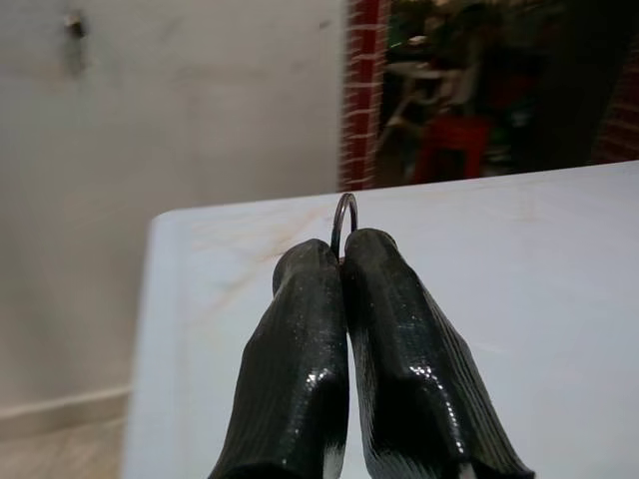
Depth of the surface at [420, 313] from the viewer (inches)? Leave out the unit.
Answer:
2.6
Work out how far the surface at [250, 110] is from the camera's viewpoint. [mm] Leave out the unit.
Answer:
807
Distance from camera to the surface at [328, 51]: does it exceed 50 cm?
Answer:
yes
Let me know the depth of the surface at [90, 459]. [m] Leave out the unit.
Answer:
0.917
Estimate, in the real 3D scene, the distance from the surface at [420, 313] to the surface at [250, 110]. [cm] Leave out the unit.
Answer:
79.9
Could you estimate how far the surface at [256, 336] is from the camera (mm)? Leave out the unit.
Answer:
70
